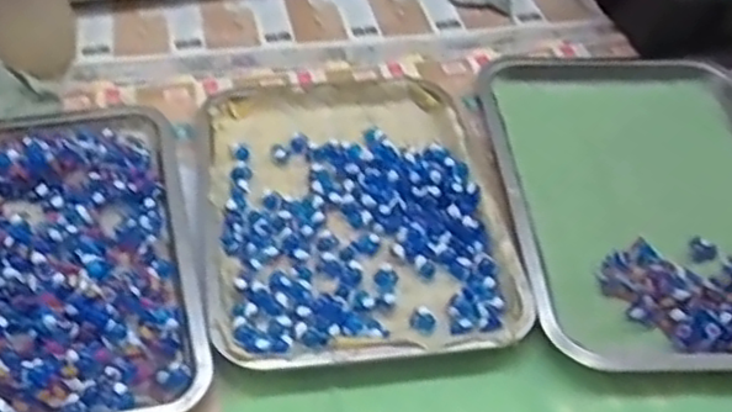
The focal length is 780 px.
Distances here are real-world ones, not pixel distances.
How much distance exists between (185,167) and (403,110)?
0.215 meters

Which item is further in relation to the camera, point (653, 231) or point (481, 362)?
point (653, 231)

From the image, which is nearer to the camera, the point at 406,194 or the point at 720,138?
the point at 406,194

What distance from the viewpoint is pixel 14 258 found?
1.883ft

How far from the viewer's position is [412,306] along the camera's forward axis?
24.39 inches

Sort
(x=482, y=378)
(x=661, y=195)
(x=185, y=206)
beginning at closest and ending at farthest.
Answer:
(x=482, y=378)
(x=185, y=206)
(x=661, y=195)

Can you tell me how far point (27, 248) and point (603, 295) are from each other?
0.453 metres

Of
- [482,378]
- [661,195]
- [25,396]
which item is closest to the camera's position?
[25,396]

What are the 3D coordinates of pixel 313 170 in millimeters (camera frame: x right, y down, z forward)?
(-48, -32, 690)

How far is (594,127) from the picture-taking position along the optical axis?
0.753 m

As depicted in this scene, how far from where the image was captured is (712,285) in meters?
0.640

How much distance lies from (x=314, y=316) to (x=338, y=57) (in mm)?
331

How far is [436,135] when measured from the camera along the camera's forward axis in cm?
73.6

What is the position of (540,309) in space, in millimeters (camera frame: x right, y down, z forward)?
(129, 76, 602)

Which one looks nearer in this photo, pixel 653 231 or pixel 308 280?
pixel 308 280

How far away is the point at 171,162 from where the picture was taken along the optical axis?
0.677m

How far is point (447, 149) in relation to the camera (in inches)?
28.09

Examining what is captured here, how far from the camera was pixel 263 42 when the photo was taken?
823 millimetres

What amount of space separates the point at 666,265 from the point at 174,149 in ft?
1.396

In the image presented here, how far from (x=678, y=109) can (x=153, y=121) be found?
509mm

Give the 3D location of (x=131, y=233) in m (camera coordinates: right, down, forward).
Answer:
(-0.190, 0.022, 0.618)

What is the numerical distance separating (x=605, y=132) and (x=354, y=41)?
0.276m

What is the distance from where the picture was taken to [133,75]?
2.532 feet
